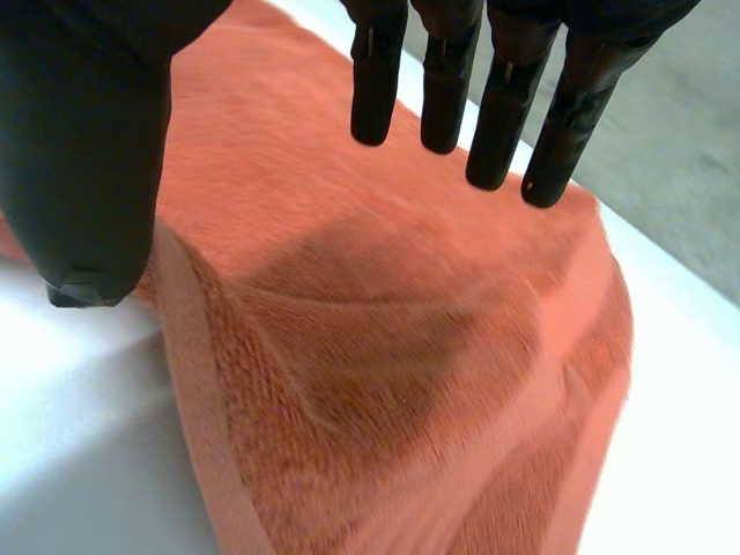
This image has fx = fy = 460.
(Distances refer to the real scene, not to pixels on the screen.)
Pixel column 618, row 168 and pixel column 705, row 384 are 33.5 cm apart.
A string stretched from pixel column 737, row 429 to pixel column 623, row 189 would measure 36.1 cm.
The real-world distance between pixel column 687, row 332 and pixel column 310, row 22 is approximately 50.5 cm.
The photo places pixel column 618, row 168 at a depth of 58.3 cm.
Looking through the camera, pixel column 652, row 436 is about 25.3 cm away.
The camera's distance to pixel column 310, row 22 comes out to 52.4 cm.
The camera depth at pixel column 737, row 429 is 30.9 cm.
